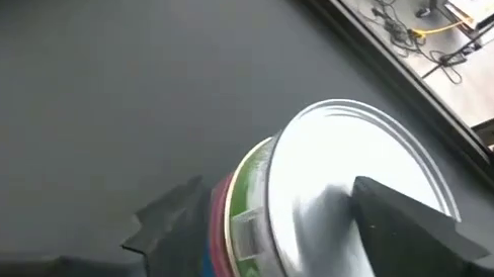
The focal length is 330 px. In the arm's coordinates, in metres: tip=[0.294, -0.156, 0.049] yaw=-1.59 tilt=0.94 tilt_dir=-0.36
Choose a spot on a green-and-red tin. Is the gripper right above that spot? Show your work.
Green-and-red tin: pixel (333, 190)
Going straight down, the gripper lands at: (283, 187)
Error right in the image ≈ 0.012 m
Error up in the image ≈ -0.003 m
Image right, in the arm's axes = (cos(yaw), sin(yaw)) = (cos(-1.59), sin(-1.59)) = (-0.019, -1.000)
Image up, in the arm's axes = (-sin(yaw), cos(yaw)) = (1.000, -0.019)
Move = error right × image right + error up × image up = 0.012 × (-0.019, -1.000) + (-0.003) × (1.000, -0.019) = (-0.003, -0.012) m
Target = tip + move = (0.294, -0.156) + (-0.003, -0.012) = (0.291, -0.168) m
Distance to move = √((-0.003)² + (-0.012)²) = 0.012 m
Lined up (within 0.02 m)? 0.012 < 0.02, so yes
